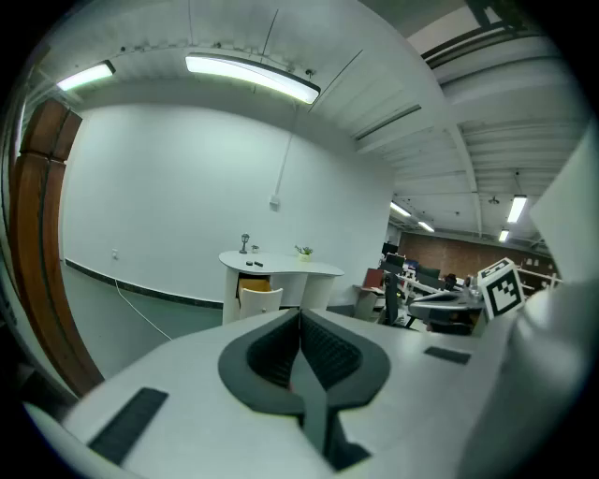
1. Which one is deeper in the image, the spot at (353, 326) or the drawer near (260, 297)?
the drawer near (260, 297)
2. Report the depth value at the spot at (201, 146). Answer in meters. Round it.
The camera is 1.14 meters from the spot at (201, 146).
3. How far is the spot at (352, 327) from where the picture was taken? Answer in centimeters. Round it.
I'd say 7 centimeters.
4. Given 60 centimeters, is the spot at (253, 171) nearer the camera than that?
nope
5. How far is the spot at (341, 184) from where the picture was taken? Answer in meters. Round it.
I'd estimate 1.84 meters.
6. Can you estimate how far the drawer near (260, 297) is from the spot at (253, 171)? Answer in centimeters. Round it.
That's roughly 128 centimeters.
